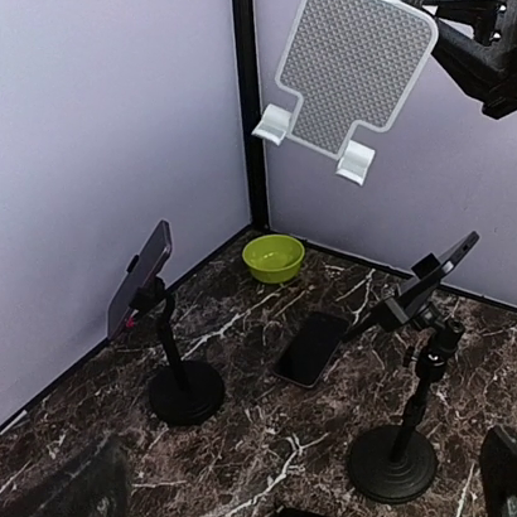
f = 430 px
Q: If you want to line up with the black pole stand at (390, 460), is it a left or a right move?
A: Right
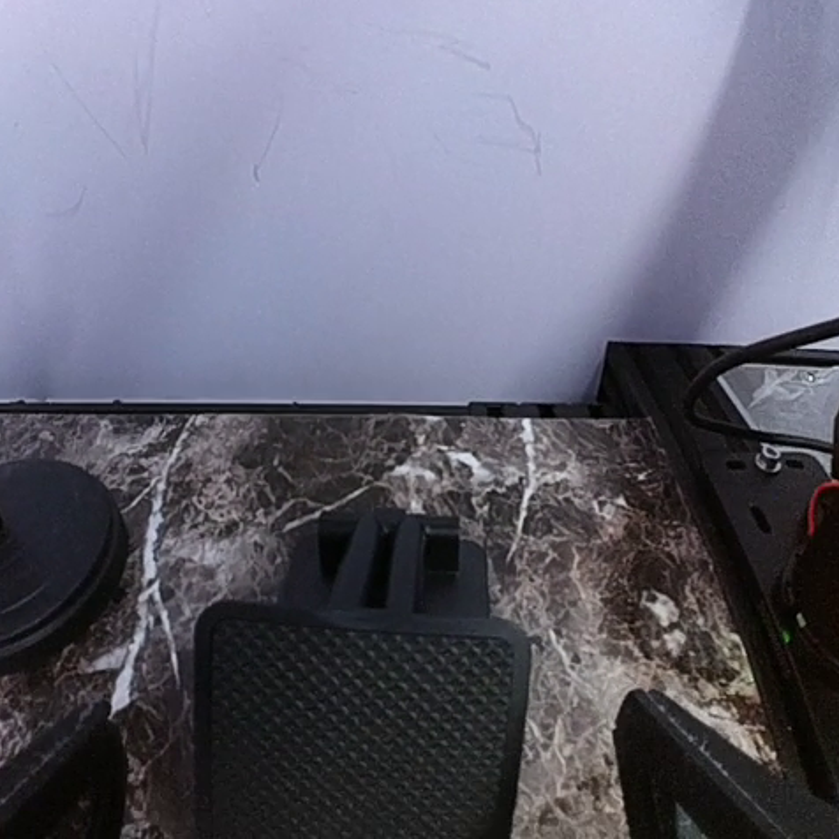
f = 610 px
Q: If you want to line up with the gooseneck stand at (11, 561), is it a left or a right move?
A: Left
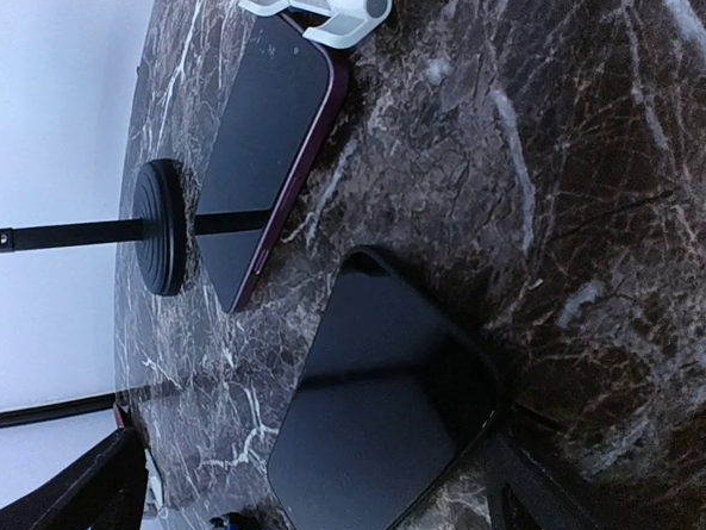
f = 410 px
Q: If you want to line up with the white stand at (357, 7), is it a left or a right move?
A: Right
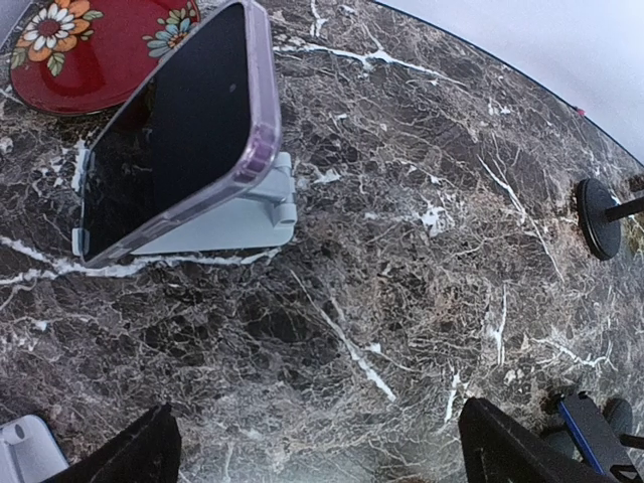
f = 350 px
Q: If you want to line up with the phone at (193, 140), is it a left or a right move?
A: Left
